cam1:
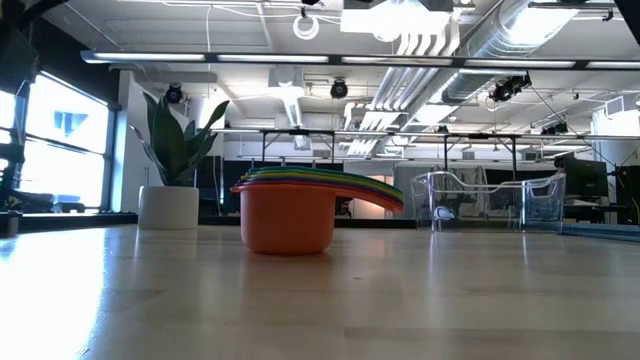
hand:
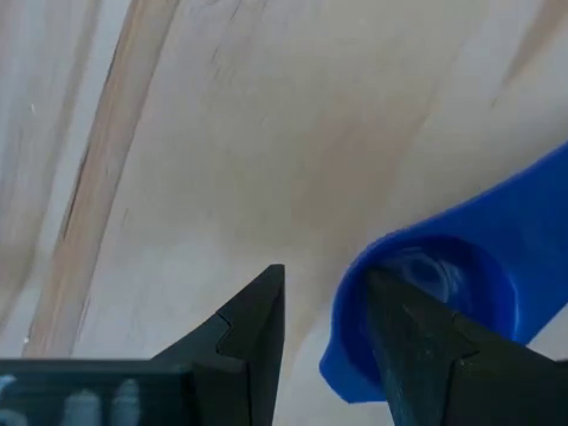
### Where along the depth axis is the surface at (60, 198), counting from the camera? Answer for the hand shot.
Around 12.4 cm.

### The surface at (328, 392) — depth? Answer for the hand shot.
Around 14.5 cm.

